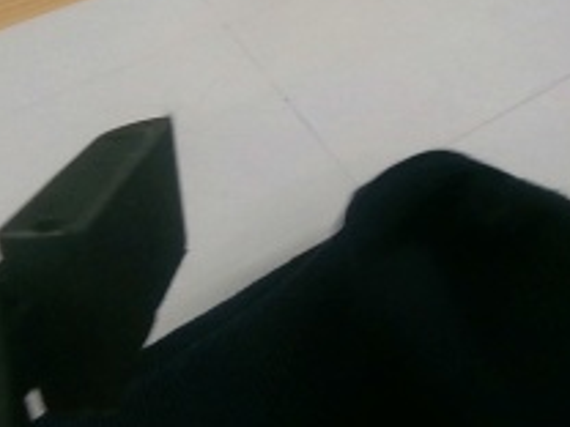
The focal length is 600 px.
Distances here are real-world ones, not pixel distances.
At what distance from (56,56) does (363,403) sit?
187 mm

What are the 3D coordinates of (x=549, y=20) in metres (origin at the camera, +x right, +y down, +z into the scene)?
(0.116, -0.085, 0.248)

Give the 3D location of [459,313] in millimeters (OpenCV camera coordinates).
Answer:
(50, 29, 168)

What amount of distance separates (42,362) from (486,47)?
0.218 meters

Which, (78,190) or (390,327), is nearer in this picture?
(78,190)

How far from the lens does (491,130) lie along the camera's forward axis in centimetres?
21.8

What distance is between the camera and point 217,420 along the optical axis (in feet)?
0.525

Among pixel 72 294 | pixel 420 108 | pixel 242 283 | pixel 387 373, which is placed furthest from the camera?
pixel 420 108

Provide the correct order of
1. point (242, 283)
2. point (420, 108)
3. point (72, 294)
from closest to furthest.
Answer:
point (72, 294), point (242, 283), point (420, 108)

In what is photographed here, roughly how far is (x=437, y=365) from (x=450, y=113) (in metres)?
0.105

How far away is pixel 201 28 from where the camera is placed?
0.841ft

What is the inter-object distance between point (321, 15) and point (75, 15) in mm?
107

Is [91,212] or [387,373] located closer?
[91,212]

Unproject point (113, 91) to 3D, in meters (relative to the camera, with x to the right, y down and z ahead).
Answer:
(-0.066, -0.048, 0.240)

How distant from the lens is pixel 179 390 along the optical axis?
166 millimetres

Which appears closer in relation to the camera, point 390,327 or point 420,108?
point 390,327

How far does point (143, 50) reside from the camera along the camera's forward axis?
0.251m

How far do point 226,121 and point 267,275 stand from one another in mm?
69

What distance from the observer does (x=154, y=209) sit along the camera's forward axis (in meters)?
0.100

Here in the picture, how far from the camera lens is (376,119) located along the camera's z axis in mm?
224

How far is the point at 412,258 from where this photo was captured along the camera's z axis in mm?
176

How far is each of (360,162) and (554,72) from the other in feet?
0.308

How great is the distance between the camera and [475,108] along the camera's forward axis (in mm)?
224
